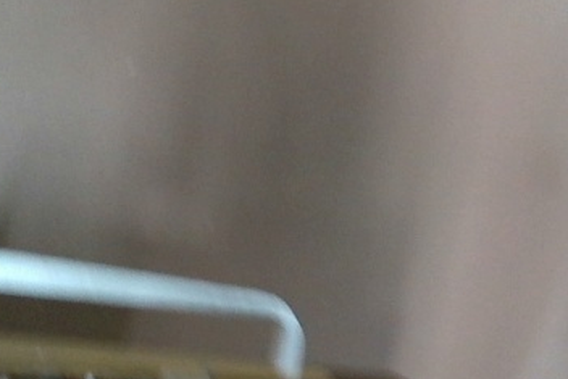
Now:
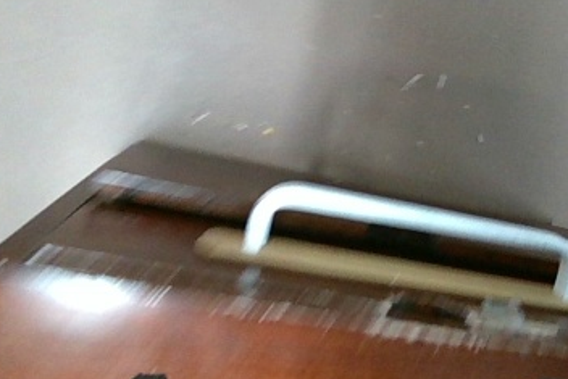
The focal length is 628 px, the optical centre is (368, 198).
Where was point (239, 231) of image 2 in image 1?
out of view
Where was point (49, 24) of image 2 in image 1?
out of view
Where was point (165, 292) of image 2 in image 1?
out of view
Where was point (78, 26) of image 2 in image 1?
out of view
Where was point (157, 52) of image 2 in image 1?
out of view
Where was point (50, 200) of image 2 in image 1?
out of view
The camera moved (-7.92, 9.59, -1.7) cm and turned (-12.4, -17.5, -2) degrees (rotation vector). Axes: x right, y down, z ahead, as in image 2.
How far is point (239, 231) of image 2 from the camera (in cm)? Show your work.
In image 1: out of view, so can't triangulate
Depth ≈ 30.0 cm
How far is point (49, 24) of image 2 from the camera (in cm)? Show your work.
In image 1: out of view, so can't triangulate
Depth ≈ 38.8 cm
